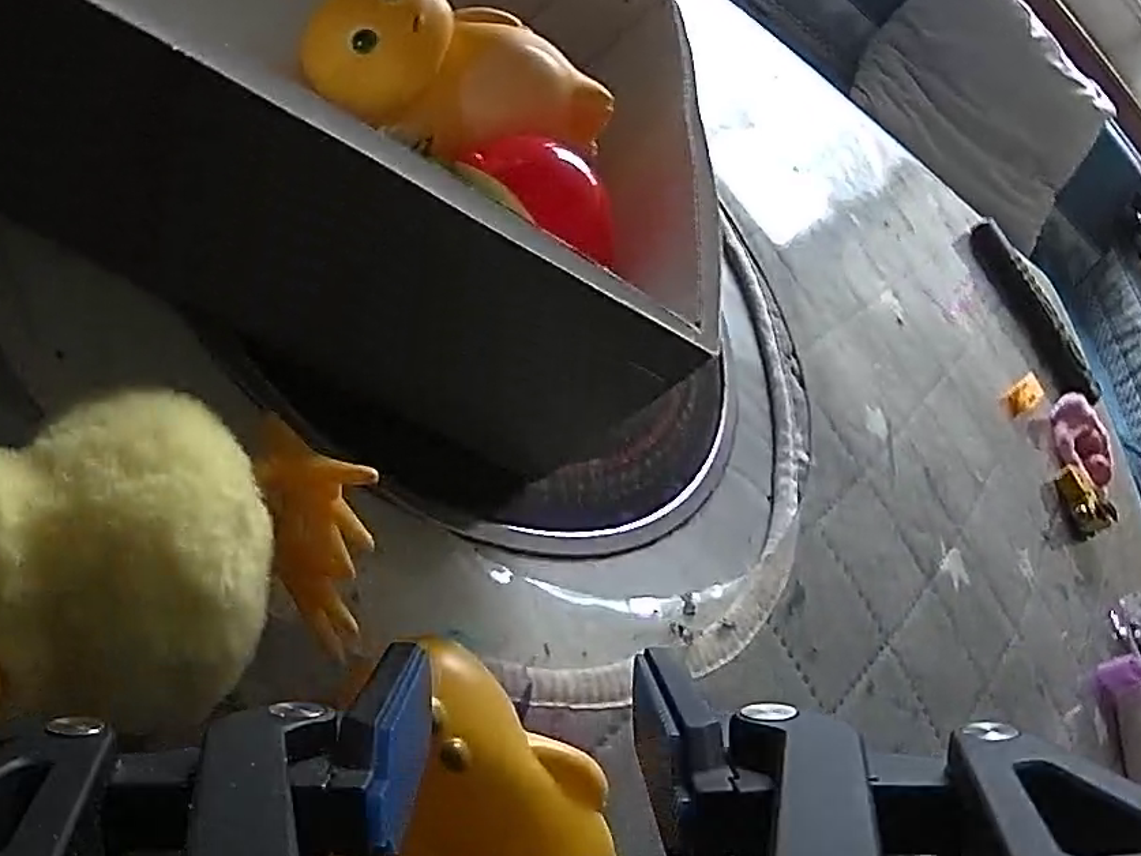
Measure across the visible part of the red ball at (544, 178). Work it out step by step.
Physical size ≈ 4.0 cm
Endpoints: (496, 140), (613, 233)
Apparent size = √((613 − 496)² + (233 − 140)²) = 149 px
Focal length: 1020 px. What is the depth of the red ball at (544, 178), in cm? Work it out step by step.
Distance from the camera = focal length × physical size ÷ apparent size = 1020 × 4.0 ÷ 149 = 27.4 cm
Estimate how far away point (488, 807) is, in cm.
17.4
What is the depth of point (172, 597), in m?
0.140
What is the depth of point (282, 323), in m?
0.229
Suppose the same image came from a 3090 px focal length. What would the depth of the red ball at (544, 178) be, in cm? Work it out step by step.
Distance from the camera = focal length × physical size ÷ apparent size = 3090 × 4.0 ÷ 149 = 83.0 cm
